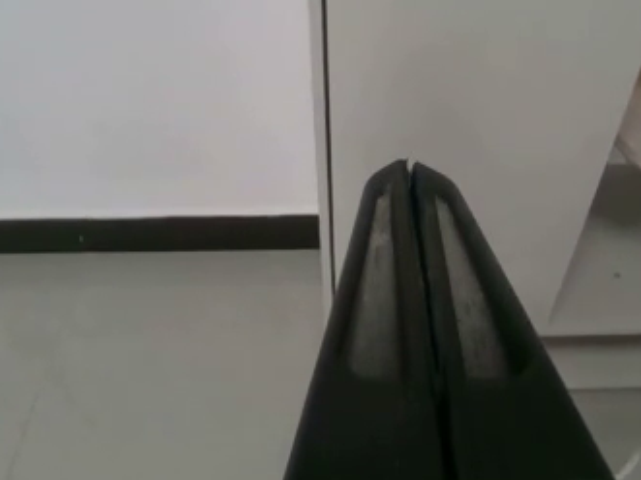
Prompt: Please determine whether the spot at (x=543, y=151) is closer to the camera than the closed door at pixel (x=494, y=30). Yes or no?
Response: no

